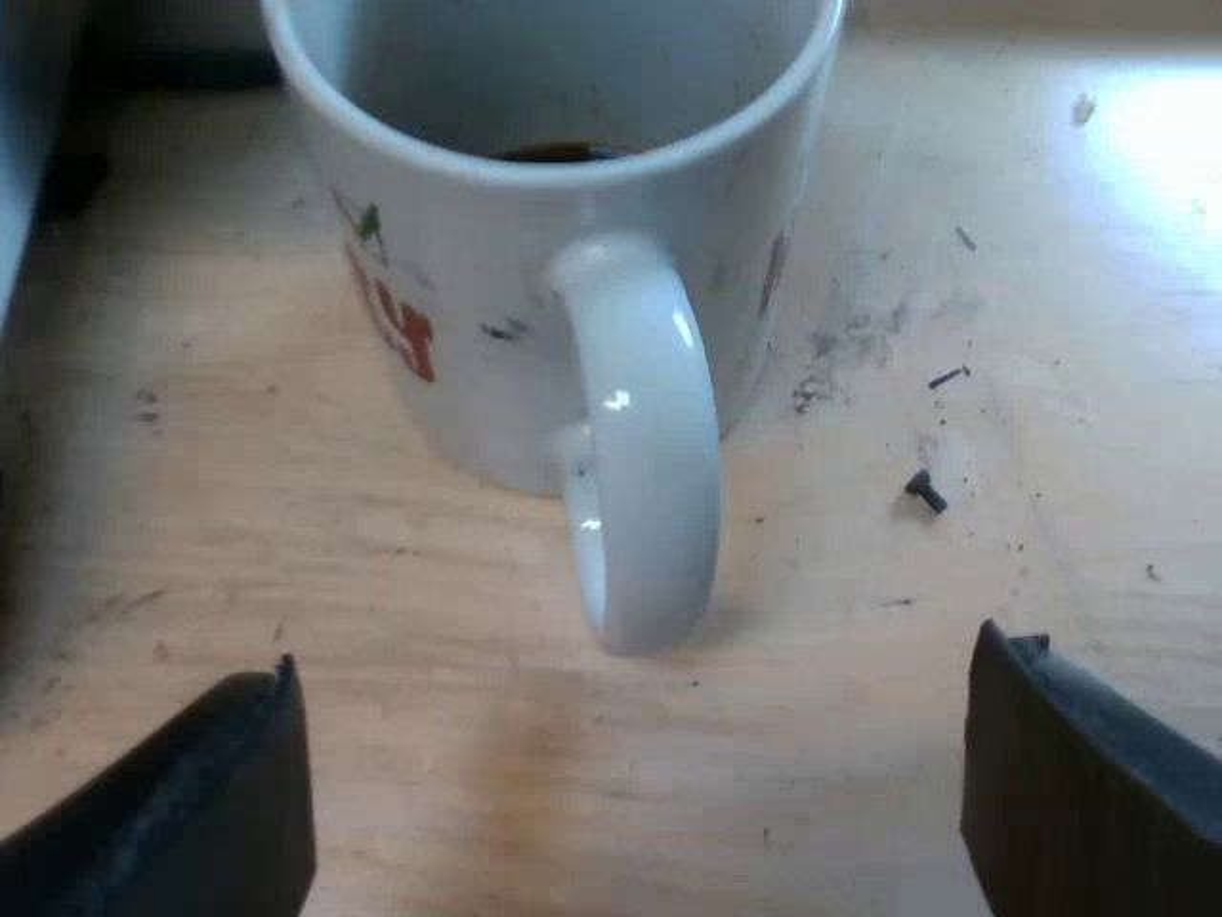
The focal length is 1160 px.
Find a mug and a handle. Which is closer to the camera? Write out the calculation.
Mug: at (478, 306), depth ≈ 17.6 cm
Handle: at (640, 449), depth ≈ 15.3 cm
Compare the depths: 15.3 < 17.6
Closer to the camera: handle
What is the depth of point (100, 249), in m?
0.261
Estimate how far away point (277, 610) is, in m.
0.221
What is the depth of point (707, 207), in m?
0.163
